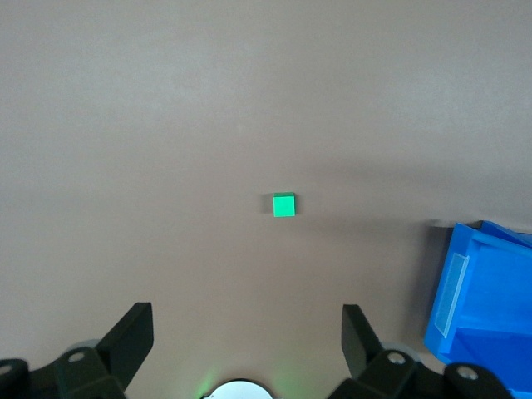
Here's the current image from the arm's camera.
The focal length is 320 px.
Are you pointing at the green cube closely enough that the miss is under 30mm? Yes or no?
Answer: no
